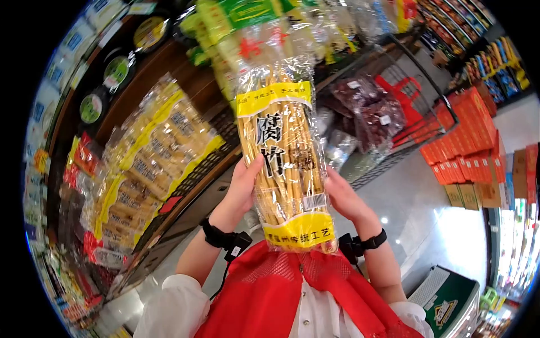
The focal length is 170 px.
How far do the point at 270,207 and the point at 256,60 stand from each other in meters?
0.440

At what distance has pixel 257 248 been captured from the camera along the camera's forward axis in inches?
17.36

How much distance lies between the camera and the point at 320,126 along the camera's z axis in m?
0.670

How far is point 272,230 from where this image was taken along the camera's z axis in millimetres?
312

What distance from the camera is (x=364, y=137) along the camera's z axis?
0.644 meters

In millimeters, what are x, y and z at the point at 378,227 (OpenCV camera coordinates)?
(184, 92, 301)

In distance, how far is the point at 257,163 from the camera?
0.966 ft

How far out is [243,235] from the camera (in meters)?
0.331

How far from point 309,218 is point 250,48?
1.627 feet

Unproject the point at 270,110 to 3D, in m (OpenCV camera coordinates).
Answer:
(-0.027, -0.120, 0.280)

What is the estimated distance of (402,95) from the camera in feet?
1.896

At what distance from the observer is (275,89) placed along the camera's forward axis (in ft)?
0.892

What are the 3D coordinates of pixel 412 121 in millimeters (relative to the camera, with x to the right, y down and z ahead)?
(577, -276, 603)

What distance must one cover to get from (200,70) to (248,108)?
0.635 metres

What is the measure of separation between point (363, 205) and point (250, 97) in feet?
0.938

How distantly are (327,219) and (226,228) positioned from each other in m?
0.187

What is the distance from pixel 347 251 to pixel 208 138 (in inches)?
23.49

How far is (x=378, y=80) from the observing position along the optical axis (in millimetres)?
663
